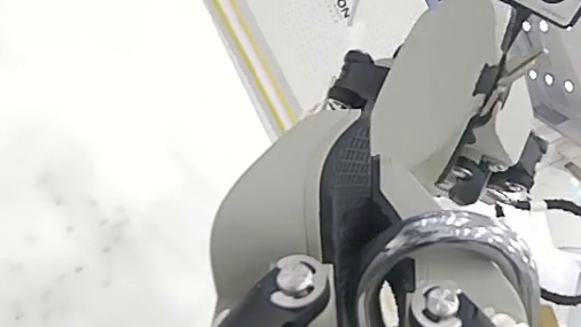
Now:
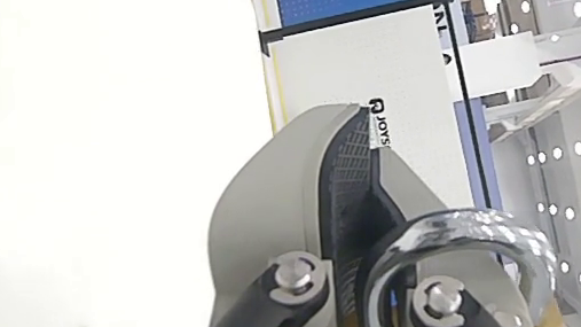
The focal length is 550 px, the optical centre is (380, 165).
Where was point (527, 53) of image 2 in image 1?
out of view
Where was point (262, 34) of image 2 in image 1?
out of view
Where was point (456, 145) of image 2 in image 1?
out of view
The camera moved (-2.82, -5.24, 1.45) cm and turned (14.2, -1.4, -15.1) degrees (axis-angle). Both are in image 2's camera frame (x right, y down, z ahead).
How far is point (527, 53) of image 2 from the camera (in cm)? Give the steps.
In image 1: out of view, so can't triangulate
Depth by eye ≈ 552.3 cm
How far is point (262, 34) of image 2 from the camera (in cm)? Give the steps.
In image 1: out of view, so can't triangulate
Depth by eye ≈ 334.1 cm
